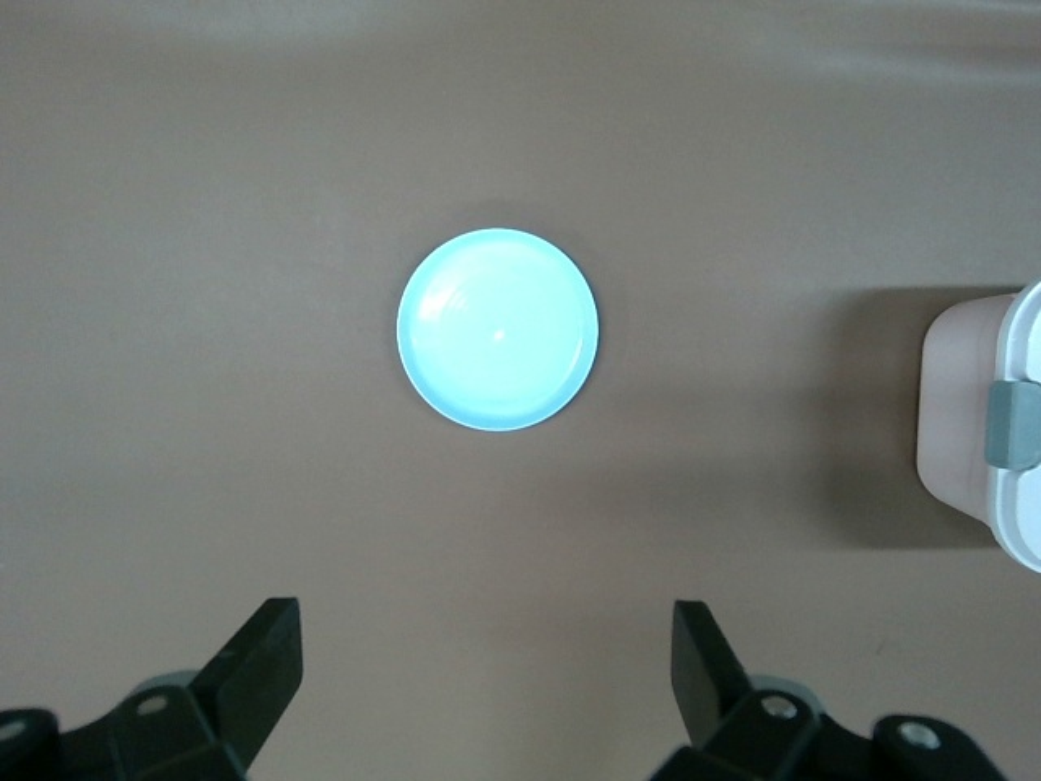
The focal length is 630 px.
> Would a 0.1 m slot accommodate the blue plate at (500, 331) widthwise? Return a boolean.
False
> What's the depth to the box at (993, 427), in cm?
46.6
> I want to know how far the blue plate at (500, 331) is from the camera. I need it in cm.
59.2
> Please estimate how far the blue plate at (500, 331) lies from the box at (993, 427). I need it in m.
0.402
